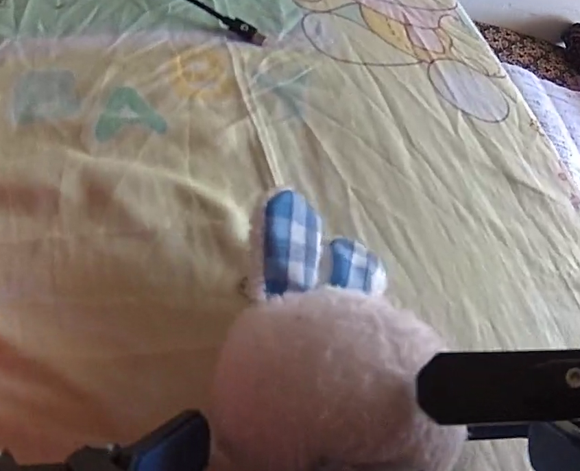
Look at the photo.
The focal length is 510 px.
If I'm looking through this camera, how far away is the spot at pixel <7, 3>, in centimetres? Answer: Roughly 26.5 cm.
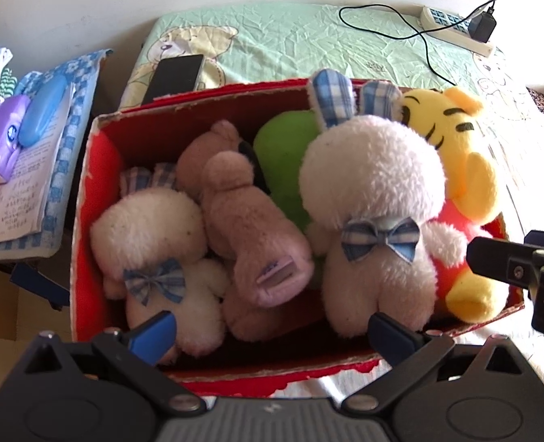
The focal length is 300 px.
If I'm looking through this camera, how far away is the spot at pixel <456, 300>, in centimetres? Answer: Roughly 13.7 cm.
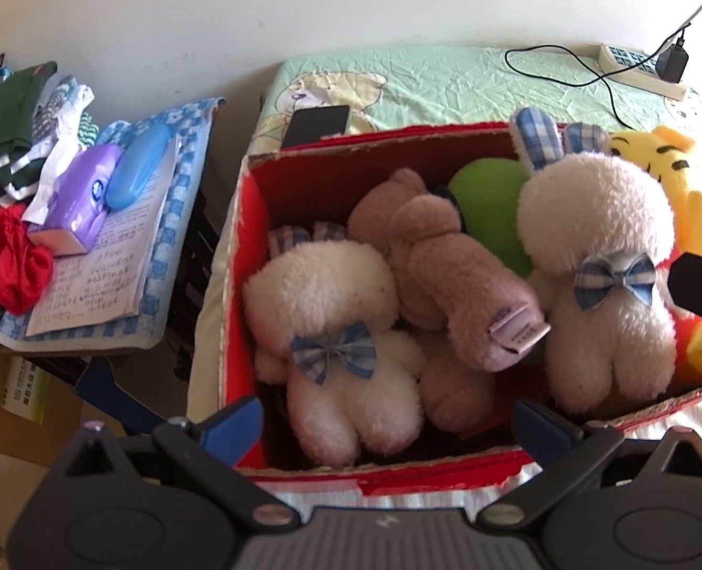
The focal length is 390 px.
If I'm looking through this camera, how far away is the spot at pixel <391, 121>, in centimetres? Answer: Roughly 44.1 cm.
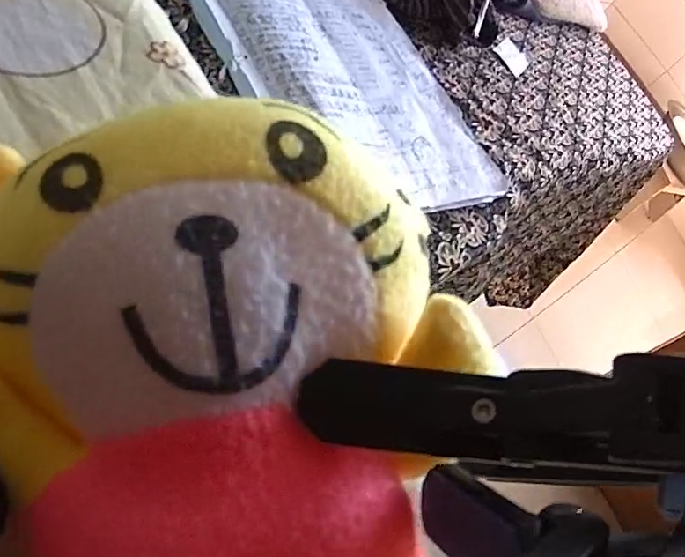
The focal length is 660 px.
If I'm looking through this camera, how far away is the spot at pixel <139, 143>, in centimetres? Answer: Roughly 12.8 cm.
